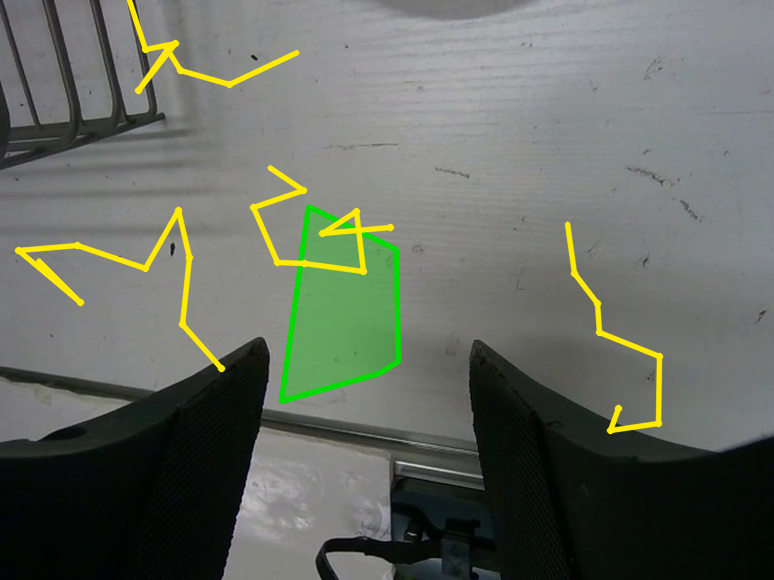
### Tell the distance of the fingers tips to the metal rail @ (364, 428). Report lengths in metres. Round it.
Looks like 0.14 m.

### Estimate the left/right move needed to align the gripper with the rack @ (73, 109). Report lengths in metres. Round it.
Probably 0.17 m to the left.

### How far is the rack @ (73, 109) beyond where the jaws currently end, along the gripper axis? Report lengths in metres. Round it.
Estimated 0.16 m.

